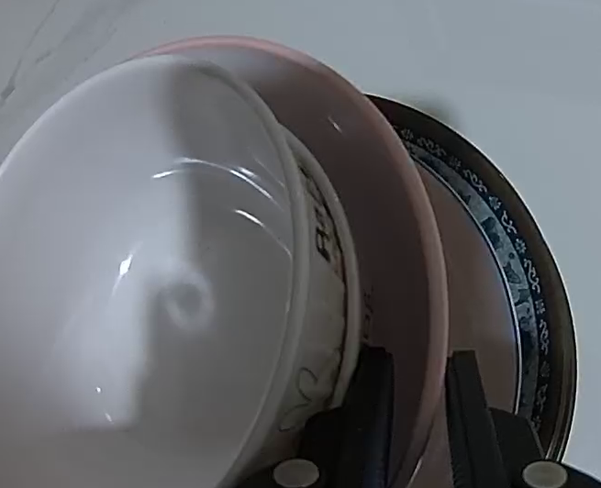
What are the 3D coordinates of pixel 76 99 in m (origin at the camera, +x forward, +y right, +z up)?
(0.143, -0.063, 0.038)

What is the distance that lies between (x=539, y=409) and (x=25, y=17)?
1.491 feet

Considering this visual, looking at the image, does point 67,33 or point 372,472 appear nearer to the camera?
point 372,472

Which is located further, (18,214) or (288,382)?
(18,214)

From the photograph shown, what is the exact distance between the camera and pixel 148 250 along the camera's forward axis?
0.170 metres

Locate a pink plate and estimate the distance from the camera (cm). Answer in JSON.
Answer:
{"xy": [395, 168], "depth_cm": 13.0}

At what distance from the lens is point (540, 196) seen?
19.9cm

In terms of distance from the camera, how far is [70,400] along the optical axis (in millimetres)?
159

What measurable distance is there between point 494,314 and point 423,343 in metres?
0.056

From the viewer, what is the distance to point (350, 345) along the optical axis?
11.2 cm

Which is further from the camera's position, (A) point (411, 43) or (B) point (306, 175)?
(A) point (411, 43)

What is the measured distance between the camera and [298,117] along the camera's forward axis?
0.149 meters

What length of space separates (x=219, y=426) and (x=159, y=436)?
0.86 inches

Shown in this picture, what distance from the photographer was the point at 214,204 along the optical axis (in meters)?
0.162

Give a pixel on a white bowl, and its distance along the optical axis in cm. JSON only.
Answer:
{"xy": [128, 277], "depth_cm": 17.1}

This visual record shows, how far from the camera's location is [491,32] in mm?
225

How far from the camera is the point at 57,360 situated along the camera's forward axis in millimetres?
161

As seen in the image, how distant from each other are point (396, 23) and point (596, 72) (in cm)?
9.5

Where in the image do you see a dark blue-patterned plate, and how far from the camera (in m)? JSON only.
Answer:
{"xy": [528, 277], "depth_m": 0.168}

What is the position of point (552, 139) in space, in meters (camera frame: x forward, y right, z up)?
(0.202, 0.098, 0.041)
